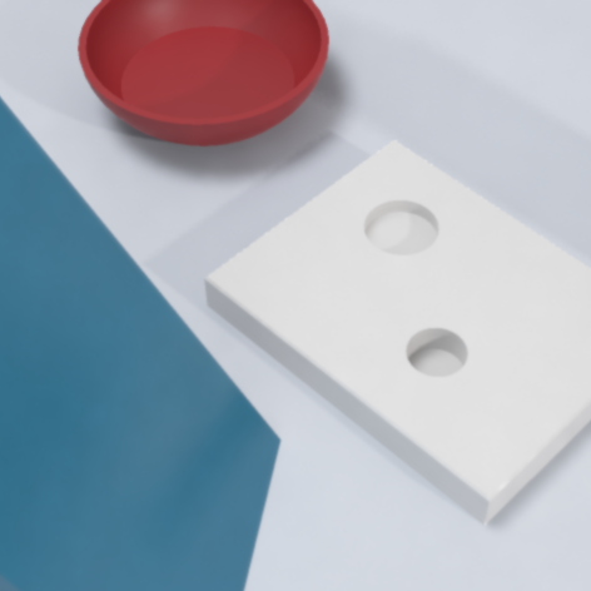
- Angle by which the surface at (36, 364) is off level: 64 degrees
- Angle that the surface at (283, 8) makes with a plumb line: 24 degrees
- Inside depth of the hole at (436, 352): 0.7 centimetres
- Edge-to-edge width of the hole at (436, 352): 1.2 centimetres
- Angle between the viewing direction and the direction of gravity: 40 degrees
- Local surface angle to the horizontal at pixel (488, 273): 0 degrees
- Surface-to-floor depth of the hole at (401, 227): 0.4 centimetres
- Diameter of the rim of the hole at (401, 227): 1.6 centimetres
